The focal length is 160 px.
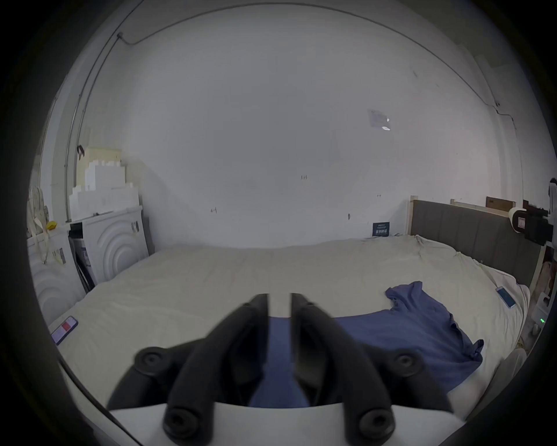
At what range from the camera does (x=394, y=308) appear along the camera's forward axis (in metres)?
0.39

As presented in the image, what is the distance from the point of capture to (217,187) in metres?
1.07

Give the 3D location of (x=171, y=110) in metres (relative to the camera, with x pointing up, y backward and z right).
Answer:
(0.899, -0.915, -0.849)

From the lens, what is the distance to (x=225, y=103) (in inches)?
36.89

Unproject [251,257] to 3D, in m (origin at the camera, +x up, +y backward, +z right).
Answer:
(-0.196, -0.931, -0.160)

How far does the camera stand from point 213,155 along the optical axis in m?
1.02

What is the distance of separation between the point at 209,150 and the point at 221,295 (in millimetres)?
943

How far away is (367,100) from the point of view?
96.3 cm

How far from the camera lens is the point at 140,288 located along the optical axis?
1.669 feet

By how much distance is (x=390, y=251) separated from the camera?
2.737 ft

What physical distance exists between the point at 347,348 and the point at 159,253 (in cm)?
123.0

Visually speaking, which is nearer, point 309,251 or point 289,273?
point 289,273

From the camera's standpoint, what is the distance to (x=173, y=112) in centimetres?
92.1

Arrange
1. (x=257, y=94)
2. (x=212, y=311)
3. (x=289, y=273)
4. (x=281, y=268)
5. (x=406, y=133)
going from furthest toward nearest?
(x=406, y=133) → (x=257, y=94) → (x=281, y=268) → (x=289, y=273) → (x=212, y=311)

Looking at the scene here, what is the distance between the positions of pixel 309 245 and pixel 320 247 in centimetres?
13.6

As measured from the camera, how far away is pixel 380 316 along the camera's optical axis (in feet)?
1.24

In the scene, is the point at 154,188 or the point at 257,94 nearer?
the point at 257,94

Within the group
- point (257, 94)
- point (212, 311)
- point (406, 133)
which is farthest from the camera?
point (406, 133)

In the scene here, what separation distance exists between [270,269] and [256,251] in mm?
276

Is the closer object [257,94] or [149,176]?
[257,94]

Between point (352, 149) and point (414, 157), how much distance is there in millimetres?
673

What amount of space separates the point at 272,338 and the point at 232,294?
25.3cm

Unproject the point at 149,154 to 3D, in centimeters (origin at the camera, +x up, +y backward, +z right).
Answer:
(55.9, -98.6, -105.0)
